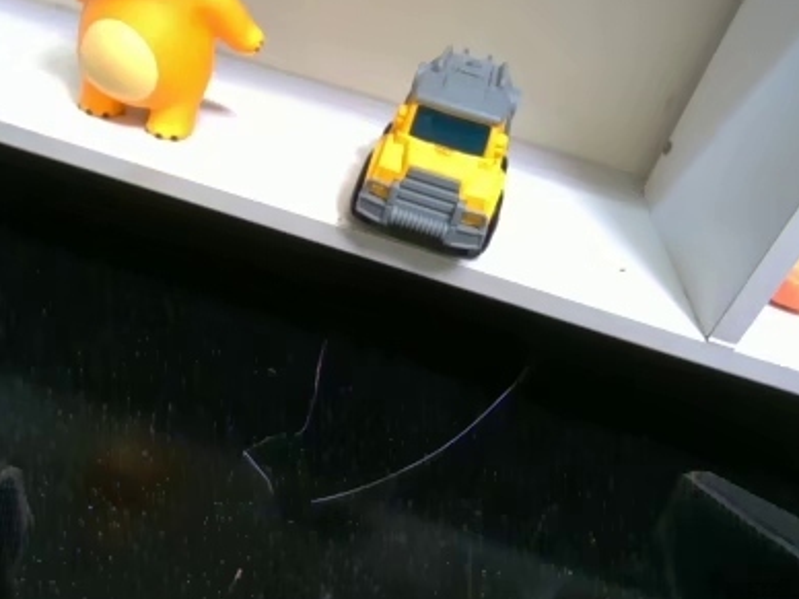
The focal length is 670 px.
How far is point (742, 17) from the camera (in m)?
0.362
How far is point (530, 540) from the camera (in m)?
0.295
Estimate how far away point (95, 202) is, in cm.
45.7
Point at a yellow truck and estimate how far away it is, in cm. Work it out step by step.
Position in the image: (427, 196)
Endpoints: (388, 128), (506, 167)
Size in pixels = √((506 - 388)² + (167 - 128)²) = 124 px
Physical size ≈ 5.1 cm
Distance = focal length · physical size / size in pixels = 670 · 5.1 / 124 = 27.6 cm
